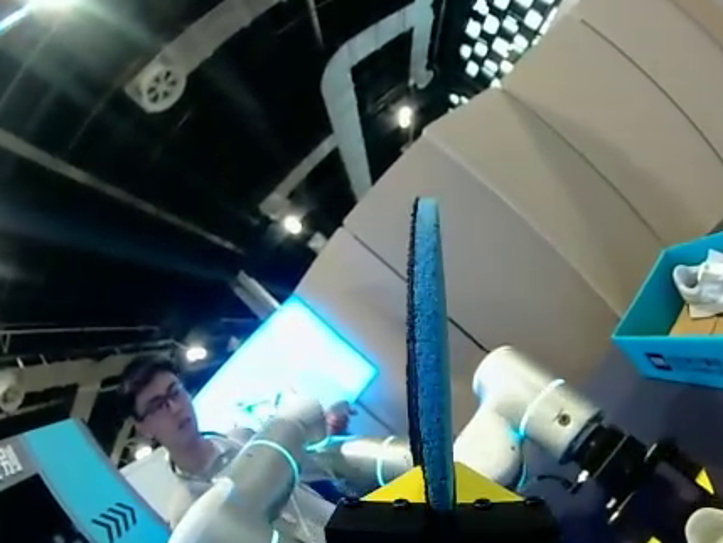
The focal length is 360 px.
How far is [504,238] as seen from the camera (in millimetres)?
1772

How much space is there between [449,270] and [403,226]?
0.35 m

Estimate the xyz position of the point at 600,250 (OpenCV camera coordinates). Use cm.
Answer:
(134.8, -17.3, 170.9)

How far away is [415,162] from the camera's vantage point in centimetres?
190.3

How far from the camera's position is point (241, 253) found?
6.25m

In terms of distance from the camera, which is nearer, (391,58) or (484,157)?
(484,157)

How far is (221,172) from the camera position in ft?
16.05

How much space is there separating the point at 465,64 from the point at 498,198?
443.5 centimetres

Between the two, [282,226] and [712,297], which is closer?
[712,297]

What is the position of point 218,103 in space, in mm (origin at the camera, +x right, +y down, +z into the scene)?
(-1925, -2175, 3954)

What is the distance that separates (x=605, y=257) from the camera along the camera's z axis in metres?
1.70

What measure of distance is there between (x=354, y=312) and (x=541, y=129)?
5.457ft

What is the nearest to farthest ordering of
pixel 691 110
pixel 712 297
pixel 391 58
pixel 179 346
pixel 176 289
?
pixel 712 297 < pixel 691 110 < pixel 391 58 < pixel 176 289 < pixel 179 346

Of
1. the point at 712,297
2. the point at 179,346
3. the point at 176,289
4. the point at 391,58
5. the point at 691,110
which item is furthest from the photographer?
the point at 179,346

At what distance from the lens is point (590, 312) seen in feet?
5.38

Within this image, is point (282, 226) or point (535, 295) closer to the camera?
point (535, 295)

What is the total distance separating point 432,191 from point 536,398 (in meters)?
1.60

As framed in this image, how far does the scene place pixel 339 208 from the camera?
6.46 m

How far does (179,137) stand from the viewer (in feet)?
12.85

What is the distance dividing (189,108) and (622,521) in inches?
192.11

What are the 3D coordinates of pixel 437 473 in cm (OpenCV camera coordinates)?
(1.8, 5.2, 8.0)

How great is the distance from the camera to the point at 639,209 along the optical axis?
1818 millimetres

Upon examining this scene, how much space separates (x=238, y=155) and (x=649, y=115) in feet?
16.10
